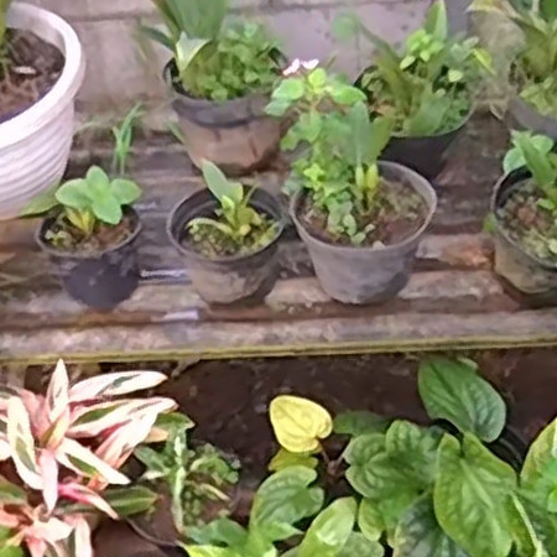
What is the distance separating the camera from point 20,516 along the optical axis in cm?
110.5

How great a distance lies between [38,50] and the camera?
1253 millimetres

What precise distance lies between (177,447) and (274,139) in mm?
470

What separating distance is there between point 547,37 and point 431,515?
2.171ft

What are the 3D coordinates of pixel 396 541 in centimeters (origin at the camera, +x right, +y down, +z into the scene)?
(14.7, 32.8, 106.8)

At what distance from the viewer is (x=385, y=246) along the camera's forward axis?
106.5 centimetres

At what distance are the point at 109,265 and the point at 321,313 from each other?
0.935 feet

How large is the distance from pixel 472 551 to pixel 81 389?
1.835 feet

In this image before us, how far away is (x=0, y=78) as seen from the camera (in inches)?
48.35

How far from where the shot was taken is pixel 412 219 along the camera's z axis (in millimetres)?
1123

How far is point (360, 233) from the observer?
3.598ft

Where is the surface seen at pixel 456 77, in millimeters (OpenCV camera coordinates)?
(251, -284, 1256)

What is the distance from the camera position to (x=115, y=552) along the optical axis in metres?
1.122

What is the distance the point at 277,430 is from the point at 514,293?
0.369m

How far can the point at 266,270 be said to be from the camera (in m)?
1.130

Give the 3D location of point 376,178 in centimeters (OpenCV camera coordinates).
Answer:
(12.4, -12.5, 111.4)

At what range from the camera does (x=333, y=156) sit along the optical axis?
1118 millimetres
